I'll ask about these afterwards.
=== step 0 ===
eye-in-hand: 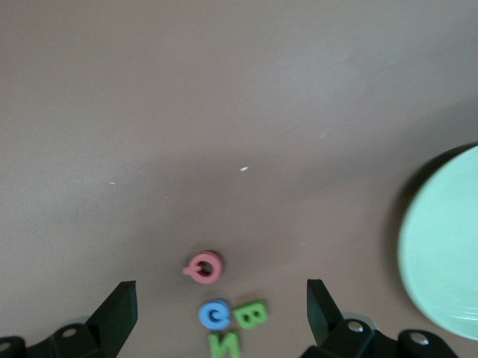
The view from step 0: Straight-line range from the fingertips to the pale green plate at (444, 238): 24.2 cm.
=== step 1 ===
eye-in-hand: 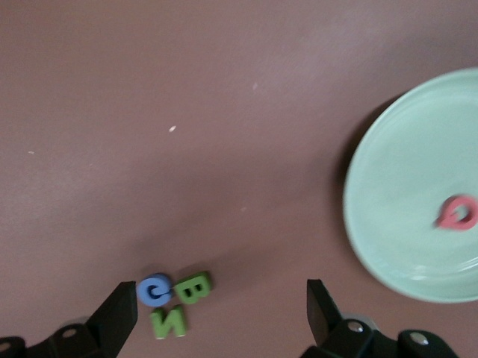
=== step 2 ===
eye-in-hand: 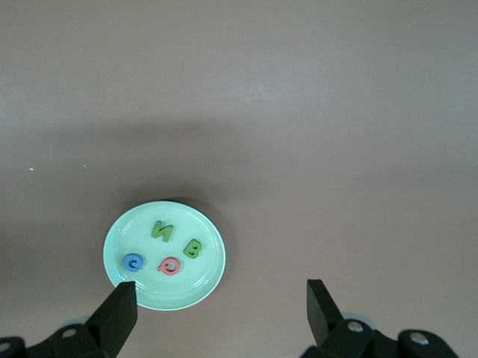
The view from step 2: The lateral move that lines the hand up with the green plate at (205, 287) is 4.7 cm left.
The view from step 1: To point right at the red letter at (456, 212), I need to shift 21.0 cm right and 1.8 cm up.
